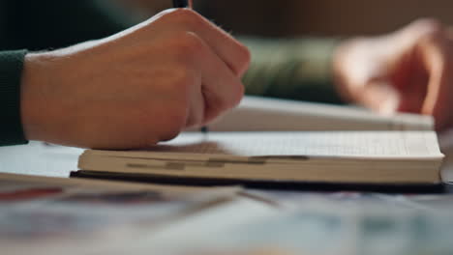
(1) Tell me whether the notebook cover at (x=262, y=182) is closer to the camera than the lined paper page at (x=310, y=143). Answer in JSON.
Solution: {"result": true}
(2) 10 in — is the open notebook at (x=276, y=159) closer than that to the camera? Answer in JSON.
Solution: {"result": false}
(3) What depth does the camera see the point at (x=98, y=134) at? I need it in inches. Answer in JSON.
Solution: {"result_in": 15.9}
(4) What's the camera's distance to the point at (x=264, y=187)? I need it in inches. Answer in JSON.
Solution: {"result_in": 14.1}
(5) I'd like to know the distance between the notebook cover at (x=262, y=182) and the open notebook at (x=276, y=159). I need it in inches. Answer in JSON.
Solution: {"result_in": 0.7}
